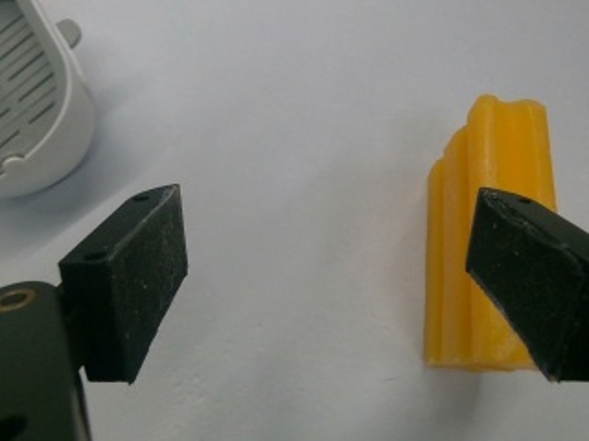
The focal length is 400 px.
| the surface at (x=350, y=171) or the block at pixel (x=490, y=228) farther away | the surface at (x=350, y=171) |
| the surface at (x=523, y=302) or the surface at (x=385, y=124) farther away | the surface at (x=385, y=124) |
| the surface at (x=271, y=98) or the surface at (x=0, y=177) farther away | the surface at (x=271, y=98) |
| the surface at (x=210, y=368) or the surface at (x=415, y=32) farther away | the surface at (x=415, y=32) |
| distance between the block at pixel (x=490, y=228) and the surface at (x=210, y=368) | 14.5cm |
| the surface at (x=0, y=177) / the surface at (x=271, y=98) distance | 14.8cm |
